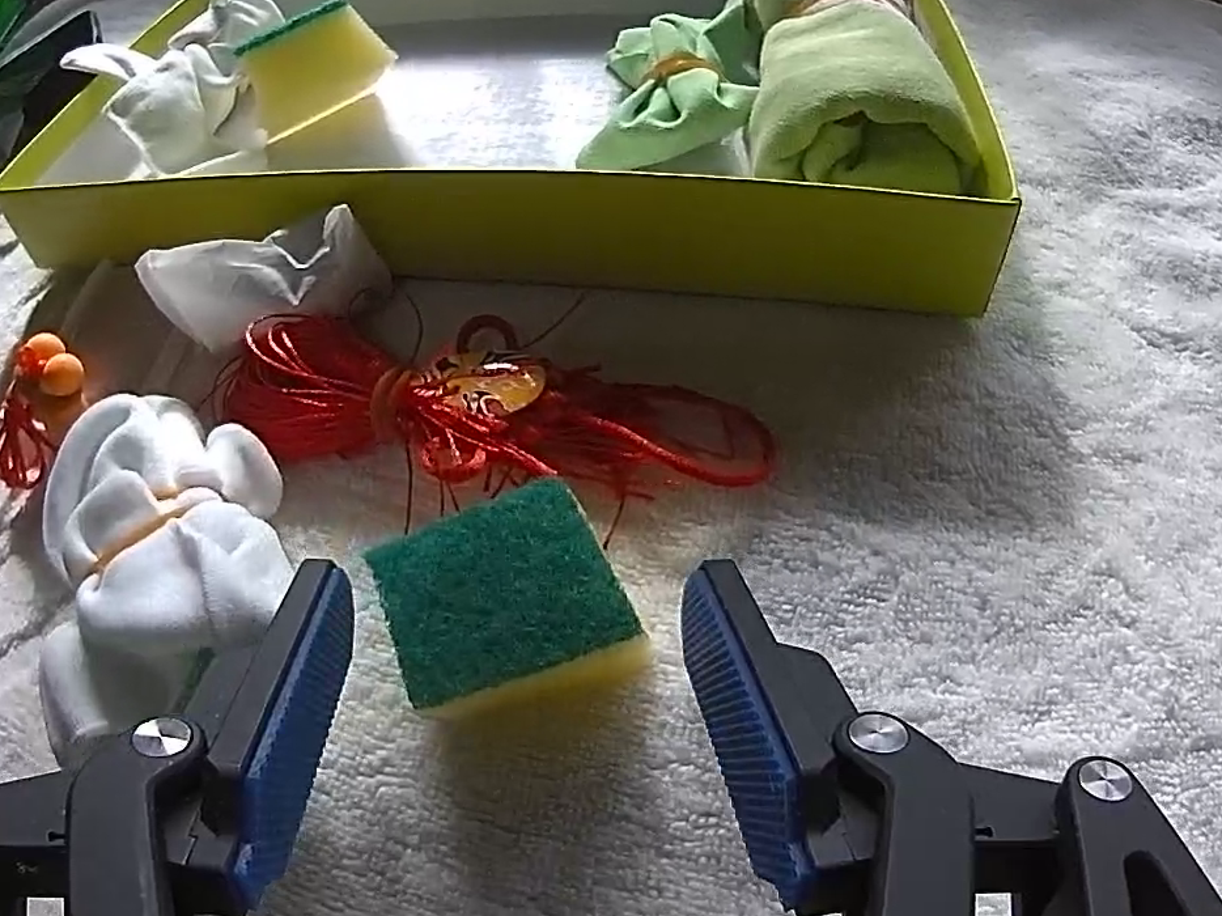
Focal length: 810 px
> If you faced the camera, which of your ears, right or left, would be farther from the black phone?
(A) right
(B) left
(B) left
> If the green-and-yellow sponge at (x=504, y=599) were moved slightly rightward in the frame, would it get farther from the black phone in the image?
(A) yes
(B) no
(A) yes
